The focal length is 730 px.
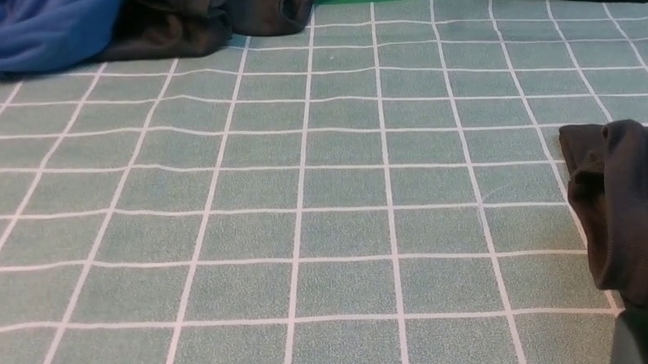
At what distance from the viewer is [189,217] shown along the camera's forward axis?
39.0 cm

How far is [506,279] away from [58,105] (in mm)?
314

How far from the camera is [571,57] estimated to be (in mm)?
526

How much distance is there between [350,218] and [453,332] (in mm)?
93

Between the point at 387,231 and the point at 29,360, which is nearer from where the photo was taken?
the point at 29,360

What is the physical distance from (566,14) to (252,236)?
1.165ft

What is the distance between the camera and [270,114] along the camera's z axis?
47.4cm

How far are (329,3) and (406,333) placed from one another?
0.37 meters

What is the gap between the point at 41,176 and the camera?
427 millimetres

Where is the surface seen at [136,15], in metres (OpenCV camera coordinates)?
(-0.135, -0.121, 0.547)

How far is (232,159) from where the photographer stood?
0.43m

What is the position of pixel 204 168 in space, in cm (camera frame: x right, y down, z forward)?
(-6.8, -0.8, 42.8)

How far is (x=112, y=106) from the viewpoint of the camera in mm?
490

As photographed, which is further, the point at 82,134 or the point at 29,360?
the point at 82,134

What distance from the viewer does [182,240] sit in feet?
1.23

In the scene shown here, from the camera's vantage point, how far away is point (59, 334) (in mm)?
330

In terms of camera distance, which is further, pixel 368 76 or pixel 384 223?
pixel 368 76

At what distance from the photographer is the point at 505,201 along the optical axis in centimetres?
38.8

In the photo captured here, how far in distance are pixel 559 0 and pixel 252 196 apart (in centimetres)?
35.6

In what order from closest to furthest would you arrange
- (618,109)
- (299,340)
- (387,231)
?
1. (299,340)
2. (387,231)
3. (618,109)

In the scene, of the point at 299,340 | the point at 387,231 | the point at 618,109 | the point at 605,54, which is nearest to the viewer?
the point at 299,340

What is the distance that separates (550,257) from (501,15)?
11.69 inches

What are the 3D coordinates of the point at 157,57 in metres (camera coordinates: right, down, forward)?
(-0.119, -0.090, 0.544)
